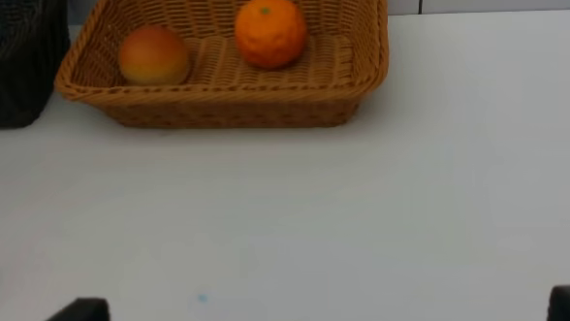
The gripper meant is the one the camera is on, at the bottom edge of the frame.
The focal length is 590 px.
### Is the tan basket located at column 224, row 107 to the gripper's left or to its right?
Left

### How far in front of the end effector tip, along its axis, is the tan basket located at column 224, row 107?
Approx. 40.2 cm

